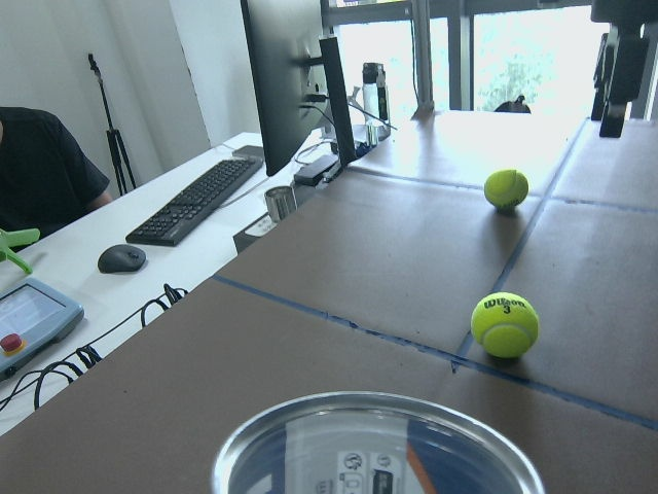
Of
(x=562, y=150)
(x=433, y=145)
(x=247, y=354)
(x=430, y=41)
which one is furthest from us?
(x=430, y=41)

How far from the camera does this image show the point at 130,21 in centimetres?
216.1

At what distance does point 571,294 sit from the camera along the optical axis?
58.8 centimetres

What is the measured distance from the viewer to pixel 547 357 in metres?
0.510

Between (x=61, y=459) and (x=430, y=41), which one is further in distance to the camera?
(x=430, y=41)

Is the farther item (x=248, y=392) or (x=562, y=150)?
(x=562, y=150)

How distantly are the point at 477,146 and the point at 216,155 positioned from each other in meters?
0.851

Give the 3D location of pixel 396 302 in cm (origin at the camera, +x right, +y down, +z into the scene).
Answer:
(8.7, 6.8, 62.6)

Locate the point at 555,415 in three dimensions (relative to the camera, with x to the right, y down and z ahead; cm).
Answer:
(21.3, 15.6, 45.0)

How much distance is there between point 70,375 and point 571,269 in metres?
0.737

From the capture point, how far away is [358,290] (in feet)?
2.165

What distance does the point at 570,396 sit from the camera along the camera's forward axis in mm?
465

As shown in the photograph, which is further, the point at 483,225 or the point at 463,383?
the point at 483,225

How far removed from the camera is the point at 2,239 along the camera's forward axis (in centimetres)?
100.5

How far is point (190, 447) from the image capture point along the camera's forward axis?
1.573 feet

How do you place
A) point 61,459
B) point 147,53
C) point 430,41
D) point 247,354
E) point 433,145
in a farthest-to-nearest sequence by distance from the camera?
point 147,53 → point 430,41 → point 433,145 → point 247,354 → point 61,459

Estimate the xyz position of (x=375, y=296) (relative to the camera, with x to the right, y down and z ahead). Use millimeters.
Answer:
(62, 63, 643)

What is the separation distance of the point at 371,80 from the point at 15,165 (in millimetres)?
933

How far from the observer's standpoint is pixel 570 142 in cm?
96.5

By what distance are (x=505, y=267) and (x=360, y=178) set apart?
40.2 centimetres

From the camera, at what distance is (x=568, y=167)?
87.6 centimetres

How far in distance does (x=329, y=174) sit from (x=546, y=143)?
1.638 ft

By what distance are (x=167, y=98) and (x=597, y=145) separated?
1972 mm
